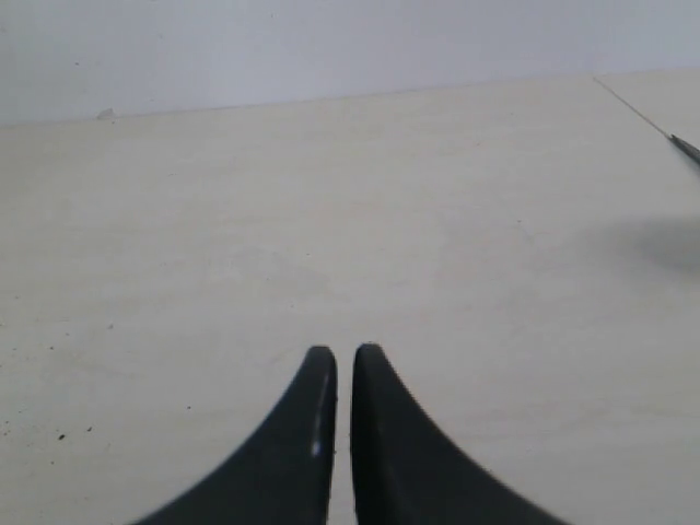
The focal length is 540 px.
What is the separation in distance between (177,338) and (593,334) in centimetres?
27.2

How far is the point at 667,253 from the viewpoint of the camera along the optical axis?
406 mm

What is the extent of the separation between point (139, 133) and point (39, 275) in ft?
0.82

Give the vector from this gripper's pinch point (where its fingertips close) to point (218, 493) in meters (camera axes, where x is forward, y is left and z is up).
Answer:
(-0.056, 0.015, 0.002)

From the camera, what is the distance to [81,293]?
16.03 inches

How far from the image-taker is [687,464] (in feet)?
0.90

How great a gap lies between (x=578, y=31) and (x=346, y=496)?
605 mm

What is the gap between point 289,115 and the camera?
25.60 inches

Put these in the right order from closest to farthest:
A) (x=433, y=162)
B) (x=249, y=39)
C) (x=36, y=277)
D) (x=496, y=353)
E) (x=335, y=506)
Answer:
(x=335, y=506) → (x=496, y=353) → (x=36, y=277) → (x=433, y=162) → (x=249, y=39)

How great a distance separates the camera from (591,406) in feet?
1.00

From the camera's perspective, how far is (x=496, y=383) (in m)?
0.32

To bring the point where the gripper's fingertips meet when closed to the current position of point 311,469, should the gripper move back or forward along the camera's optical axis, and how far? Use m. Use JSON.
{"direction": "back", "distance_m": 0.050}

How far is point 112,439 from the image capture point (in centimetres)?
30.6

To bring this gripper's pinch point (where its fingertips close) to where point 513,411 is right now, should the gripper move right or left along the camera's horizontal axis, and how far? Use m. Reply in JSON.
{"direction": "right", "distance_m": 0.093}

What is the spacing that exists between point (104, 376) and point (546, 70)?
1.985ft

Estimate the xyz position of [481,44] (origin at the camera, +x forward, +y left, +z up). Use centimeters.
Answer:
(65.3, -16.0, 23.2)

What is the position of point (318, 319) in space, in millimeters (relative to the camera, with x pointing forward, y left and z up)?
(370, 21, -57)

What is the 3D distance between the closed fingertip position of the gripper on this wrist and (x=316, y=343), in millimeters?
245

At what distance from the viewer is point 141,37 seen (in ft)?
2.00

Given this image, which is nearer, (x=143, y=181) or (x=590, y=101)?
(x=143, y=181)

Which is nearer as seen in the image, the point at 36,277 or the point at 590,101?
the point at 36,277

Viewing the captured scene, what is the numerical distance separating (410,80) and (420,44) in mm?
45

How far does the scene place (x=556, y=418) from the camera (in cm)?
30.0

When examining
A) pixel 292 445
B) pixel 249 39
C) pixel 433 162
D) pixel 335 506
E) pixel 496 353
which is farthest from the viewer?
pixel 249 39

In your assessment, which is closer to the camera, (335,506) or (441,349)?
(335,506)

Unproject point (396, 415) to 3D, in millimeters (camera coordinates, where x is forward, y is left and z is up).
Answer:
(87, -8, -28)

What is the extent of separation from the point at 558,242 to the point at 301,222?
21.0 cm
